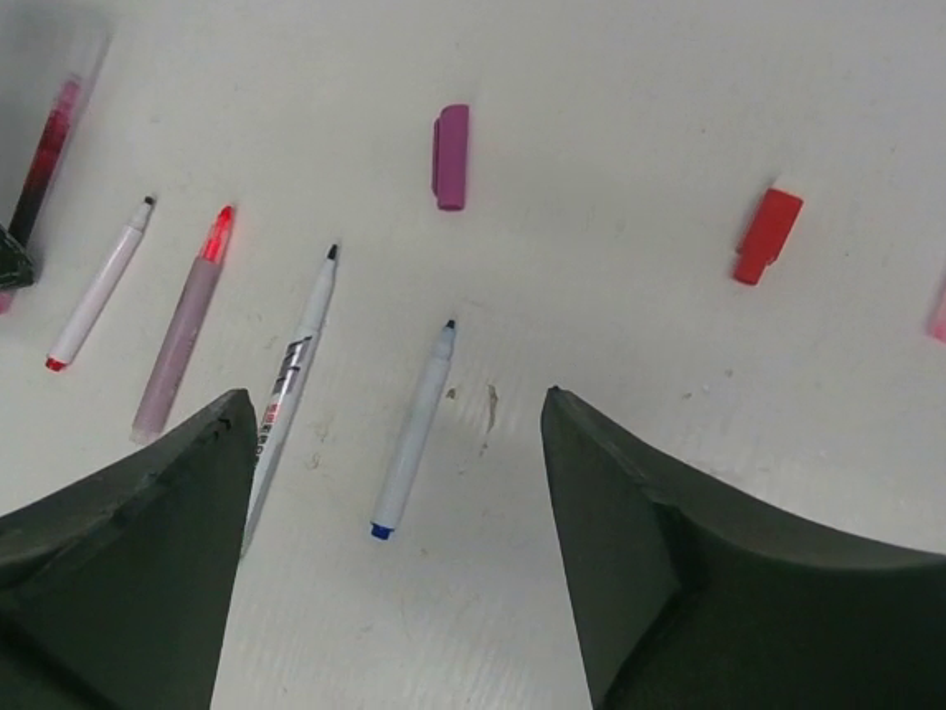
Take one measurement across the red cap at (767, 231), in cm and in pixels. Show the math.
True size ≈ 3.5 cm
Endpoints: (743, 281), (787, 193)
Size in pixels = sqrt((787 - 743)^2 + (281 - 193)^2) = 98 px
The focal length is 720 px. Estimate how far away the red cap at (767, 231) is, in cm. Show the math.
Depth = focal length * true size / size in pixels = 720 * 3.5 / 98 = 25.7 cm
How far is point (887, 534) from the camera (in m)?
0.237
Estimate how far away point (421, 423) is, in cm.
27.5
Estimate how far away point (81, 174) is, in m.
0.329
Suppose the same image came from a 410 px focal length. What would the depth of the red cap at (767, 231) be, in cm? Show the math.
Depth = focal length * true size / size in pixels = 410 * 3.5 / 98 = 14.6 cm
